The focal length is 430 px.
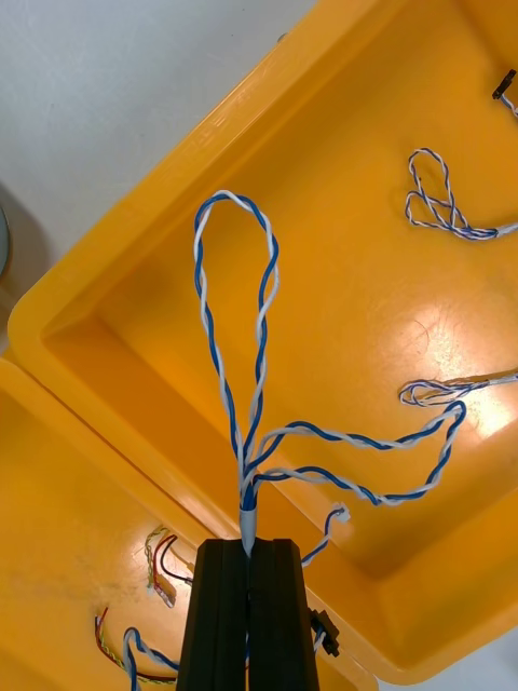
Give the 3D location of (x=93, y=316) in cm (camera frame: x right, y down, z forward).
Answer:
(-9.6, -1.7, 26.0)

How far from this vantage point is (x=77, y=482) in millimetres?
300

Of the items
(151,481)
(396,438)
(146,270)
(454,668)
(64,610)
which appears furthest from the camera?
(454,668)

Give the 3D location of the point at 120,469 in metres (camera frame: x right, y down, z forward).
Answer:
(-0.069, 0.066, 0.225)

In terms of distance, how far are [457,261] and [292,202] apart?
10.8 cm

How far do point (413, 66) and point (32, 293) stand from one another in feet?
0.758

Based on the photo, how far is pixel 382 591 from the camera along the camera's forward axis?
0.324 metres

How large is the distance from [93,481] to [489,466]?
0.285m

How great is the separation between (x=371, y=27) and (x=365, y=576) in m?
0.364

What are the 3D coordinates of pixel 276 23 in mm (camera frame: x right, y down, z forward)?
(14, -171, 223)

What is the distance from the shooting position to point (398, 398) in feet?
0.944

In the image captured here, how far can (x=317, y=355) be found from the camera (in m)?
0.278

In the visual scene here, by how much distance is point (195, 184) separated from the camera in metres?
0.189

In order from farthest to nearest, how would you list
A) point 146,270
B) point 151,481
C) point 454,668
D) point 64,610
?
point 454,668 > point 64,610 > point 146,270 > point 151,481

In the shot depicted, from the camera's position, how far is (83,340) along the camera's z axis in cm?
23.7

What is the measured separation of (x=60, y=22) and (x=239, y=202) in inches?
5.14

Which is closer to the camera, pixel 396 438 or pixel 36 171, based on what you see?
pixel 36 171

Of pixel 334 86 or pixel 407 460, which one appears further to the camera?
pixel 407 460

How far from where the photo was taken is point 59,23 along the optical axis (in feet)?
0.729

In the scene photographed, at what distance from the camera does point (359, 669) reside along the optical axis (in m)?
0.275

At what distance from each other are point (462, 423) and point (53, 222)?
0.297 m

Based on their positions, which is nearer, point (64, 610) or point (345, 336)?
point (345, 336)

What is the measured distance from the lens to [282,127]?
23.7 cm
